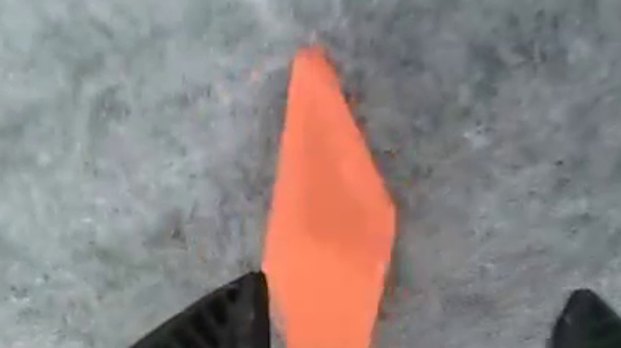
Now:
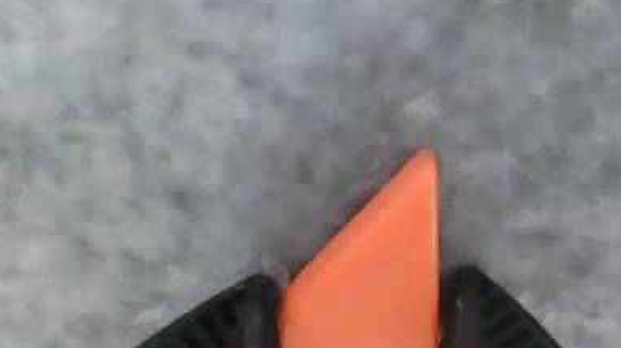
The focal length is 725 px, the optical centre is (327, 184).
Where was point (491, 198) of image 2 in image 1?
[541, 201]
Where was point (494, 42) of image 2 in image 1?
[519, 90]
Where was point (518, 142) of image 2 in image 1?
[552, 156]
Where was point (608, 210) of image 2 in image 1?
out of view
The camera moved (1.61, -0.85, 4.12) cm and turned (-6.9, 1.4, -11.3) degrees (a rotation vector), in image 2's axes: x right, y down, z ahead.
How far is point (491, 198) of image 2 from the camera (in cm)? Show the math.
Same point in image 1: (541, 201)
Lens distortion: small
With the camera's turn undone = (541, 201) rotated by (6.9, -1.4, 11.3) degrees = (523, 154)
Parallax in y = 154 - 198 = -44 px
Pixels from centre = 154 - 184 = -30 px
Depth = (focal length * move down - pixels from centre * move ahead) / parallax = (725 * (-0.85) - (-30) * 4.12) / (-44) = (-616.25 - (-123.6)) / (-44) = -492.65 / (-44) = 11.2 cm
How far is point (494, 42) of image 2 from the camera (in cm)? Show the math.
Same point in image 1: (519, 90)
Lens distortion: small
With the camera's turn undone = (519, 90) rotated by (6.9, -1.4, 11.3) degrees = (527, 40)
Parallax in x = 527 - 494 = 33 px
Pixels from centre = 527 - 327 = 200 px
Depth = (focal length * move right - pixels from centre * move ahead) / parallax = (725 * 1.61 - 200 * 4.12) / 33 = (1167.25 - 824) / 33 = 343.25 / 33 = 10.4 cm
